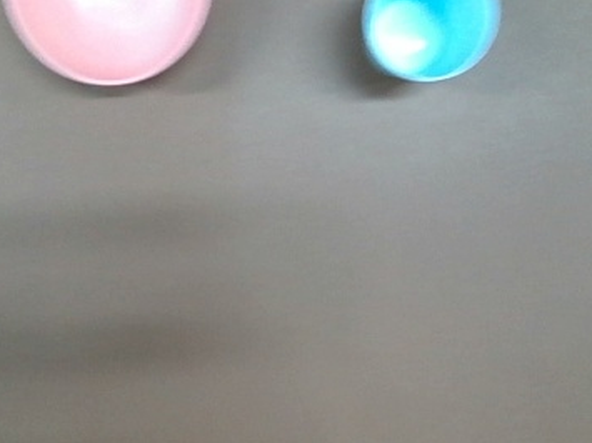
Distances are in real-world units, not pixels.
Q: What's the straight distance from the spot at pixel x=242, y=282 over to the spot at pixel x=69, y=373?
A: Around 6.3 in, point to point.
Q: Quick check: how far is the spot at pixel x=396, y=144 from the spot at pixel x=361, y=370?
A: Straight line: 7.1 in.
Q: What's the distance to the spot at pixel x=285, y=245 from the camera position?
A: About 19.7 in.
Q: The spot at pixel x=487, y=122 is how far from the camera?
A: Roughly 19.5 in.
